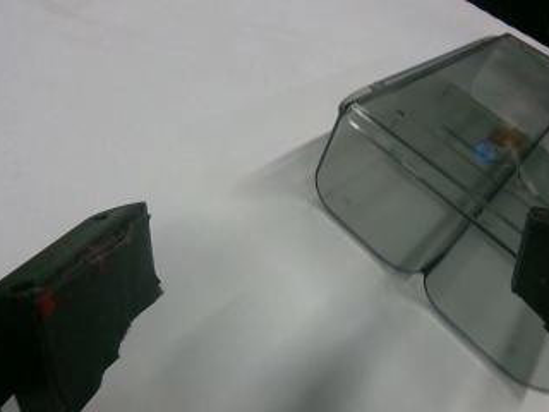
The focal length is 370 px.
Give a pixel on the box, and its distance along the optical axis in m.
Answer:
(465, 172), 0.203 m

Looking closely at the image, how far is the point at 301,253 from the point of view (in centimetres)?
14.8

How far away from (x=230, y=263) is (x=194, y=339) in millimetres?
30

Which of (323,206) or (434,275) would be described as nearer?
(434,275)

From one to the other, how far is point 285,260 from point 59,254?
0.295 feet

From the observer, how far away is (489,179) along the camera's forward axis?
0.202 m

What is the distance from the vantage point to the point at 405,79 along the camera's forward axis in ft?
0.537

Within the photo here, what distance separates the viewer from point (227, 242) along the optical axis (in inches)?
5.65

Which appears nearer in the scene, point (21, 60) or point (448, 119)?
point (21, 60)

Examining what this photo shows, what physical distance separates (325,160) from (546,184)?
0.522ft

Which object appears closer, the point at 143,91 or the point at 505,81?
the point at 143,91

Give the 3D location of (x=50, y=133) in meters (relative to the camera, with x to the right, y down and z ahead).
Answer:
(-0.092, -0.030, 0.158)

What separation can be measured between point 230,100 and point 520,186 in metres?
0.172

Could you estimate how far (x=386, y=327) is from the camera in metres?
0.135

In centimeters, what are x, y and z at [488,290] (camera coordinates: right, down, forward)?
(7.4, 2.9, 12.4)

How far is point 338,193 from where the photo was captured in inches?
5.97

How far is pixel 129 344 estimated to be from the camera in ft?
0.373

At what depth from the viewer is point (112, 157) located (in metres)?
0.157
